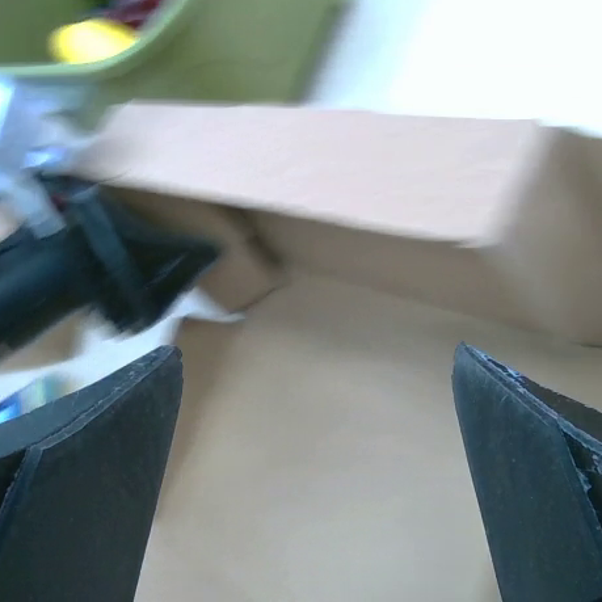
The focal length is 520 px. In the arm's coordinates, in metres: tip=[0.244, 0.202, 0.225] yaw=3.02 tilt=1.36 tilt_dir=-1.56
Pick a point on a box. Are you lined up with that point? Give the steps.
Box: pixel (329, 405)
Going straight down, the gripper lands at: (492, 451)
Gap right in the picture ≈ -0.110 m
Gap up in the picture ≈ 0.041 m
Picture right, in the arm's axes = (cos(yaw), sin(yaw)) = (cos(3.02), sin(3.02)) = (-0.993, 0.121)
Picture up, in the arm's axes = (-sin(yaw), cos(yaw)) = (-0.121, -0.993)
Move = gap right × picture right + gap up × picture up = -0.110 × (-0.993, 0.121) + 0.041 × (-0.121, -0.993) = (0.104, -0.054) m
New position = tip + move = (0.244, 0.202) + (0.104, -0.054) = (0.348, 0.148) m
Length of the move = √(0.104² + (-0.054)²) = 0.117 m
Lined up (within 0.02 m)? 0.117 ≥ 0.02, so no
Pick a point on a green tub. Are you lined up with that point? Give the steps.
Green tub: pixel (234, 37)
Going straight down, the gripper lands at: (492, 451)
Gap right in the picture ≈ -0.116 m
Gap up in the picture ≈ 0.293 m
Picture right, in the arm's axes = (cos(yaw), sin(yaw)) = (cos(3.02), sin(3.02)) = (-0.993, 0.121)
Picture up, in the arm's axes = (-sin(yaw), cos(yaw)) = (-0.121, -0.993)
Move = gap right × picture right + gap up × picture up = -0.116 × (-0.993, 0.121) + 0.293 × (-0.121, -0.993) = (0.080, -0.305) m
New position = tip + move = (0.244, 0.202) + (0.080, -0.305) = (0.324, -0.103) m
Length of the move = √(0.080² + (-0.305)²) = 0.315 m
Lined up (within 0.02 m)? 0.315 ≥ 0.02, so no
